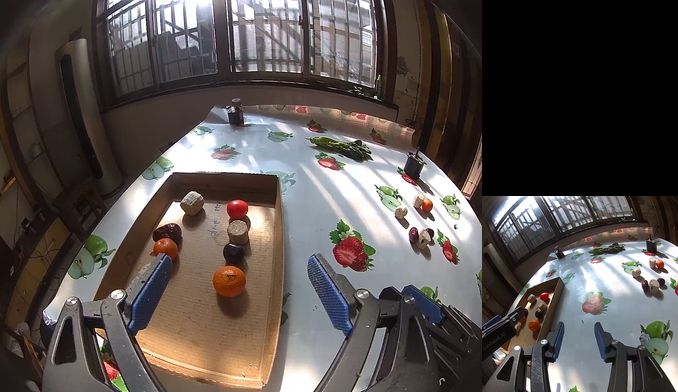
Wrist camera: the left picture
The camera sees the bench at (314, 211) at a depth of 11.5 in.
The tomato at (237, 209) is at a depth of 10.7 in.
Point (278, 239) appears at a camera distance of 9.1 in.
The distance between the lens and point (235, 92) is 45.7 in.
